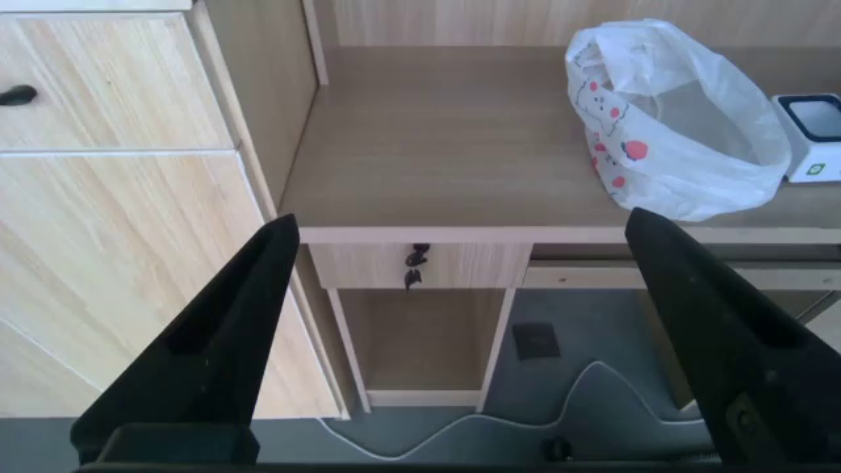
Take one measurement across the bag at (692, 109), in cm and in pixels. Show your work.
Physical size ≈ 24.3 cm
Edge pixels: (589, 146), (757, 87)
Size in pixels = √((757 - 589)² + (146 - 87)²) = 178 px
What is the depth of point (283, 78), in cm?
53.6
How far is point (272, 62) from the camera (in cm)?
49.9
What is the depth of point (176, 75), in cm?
36.6
